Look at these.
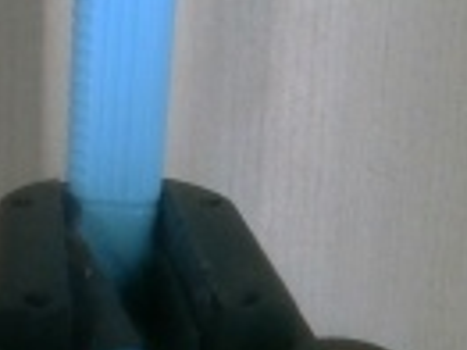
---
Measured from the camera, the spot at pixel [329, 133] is 15.7 centimetres away.
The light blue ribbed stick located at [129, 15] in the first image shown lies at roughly 8.2 centimetres from the camera.
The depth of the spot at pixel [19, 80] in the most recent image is 13.9 centimetres.
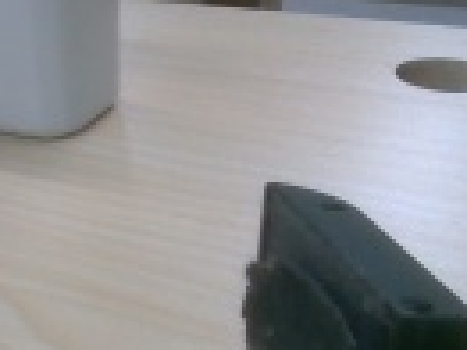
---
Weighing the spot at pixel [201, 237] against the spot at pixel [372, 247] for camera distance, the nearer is the spot at pixel [372, 247].
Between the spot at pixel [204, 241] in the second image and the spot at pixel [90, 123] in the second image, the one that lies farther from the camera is the spot at pixel [90, 123] in the second image.
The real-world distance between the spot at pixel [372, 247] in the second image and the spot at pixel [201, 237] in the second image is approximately 20.2 centimetres.
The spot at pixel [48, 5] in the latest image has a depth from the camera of 32.1 centimetres.
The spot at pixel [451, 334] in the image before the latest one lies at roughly 17.2 centimetres from the camera.
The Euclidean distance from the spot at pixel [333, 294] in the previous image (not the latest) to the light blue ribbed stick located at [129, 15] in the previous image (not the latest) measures 9.6 centimetres.
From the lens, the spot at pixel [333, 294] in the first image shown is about 16.3 centimetres away.
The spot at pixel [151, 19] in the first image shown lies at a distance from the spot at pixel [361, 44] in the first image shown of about 8.0 centimetres.
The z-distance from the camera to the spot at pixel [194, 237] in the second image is 28.9 centimetres.
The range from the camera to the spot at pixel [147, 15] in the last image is 53.3 centimetres.
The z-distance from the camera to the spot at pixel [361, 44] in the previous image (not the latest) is 15.5 centimetres.
